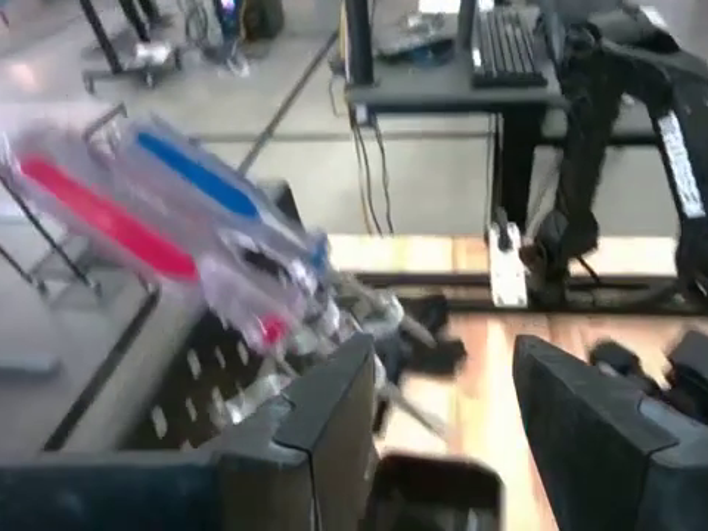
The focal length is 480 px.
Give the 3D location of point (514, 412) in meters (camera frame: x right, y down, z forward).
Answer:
(0.206, 0.189, 0.595)

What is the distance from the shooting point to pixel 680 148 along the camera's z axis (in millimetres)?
387

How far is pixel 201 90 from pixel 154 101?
35.2cm

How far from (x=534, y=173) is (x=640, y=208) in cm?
126.1

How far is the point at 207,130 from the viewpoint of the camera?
329.5cm

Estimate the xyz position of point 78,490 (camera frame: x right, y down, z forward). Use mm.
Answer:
(-21, 17, 38)

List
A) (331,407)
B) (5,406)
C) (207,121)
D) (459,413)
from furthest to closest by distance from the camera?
(207,121) > (5,406) > (459,413) > (331,407)

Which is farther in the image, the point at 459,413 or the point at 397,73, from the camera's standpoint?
the point at 397,73

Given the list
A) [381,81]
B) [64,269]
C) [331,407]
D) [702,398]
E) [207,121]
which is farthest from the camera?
[207,121]

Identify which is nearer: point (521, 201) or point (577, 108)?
point (577, 108)

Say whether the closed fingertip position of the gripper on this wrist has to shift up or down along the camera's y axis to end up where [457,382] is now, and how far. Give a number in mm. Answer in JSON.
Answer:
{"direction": "down", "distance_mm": 141}

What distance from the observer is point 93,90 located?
3.958 m

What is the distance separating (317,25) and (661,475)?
17.176ft

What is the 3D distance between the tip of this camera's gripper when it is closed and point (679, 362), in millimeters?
341

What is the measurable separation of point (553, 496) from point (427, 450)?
534 millimetres

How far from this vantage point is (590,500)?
0.069 meters

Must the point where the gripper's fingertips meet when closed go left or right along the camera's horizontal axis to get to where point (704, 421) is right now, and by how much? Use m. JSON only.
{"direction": "right", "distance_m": 0.263}

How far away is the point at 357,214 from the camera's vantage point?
7.859 ft

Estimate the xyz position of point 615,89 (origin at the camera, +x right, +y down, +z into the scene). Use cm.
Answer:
(24.9, -16.8, 43.1)

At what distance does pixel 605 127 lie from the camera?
0.488 metres

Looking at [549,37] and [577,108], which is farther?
[549,37]

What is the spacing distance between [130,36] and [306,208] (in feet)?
10.584

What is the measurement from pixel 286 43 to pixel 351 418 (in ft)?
15.841

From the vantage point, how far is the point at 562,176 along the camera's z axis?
55.8cm

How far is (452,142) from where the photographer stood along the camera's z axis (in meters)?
2.853

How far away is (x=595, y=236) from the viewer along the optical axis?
597 millimetres

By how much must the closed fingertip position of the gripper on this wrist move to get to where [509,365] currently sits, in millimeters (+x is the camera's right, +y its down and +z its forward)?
(196, 119, 540)
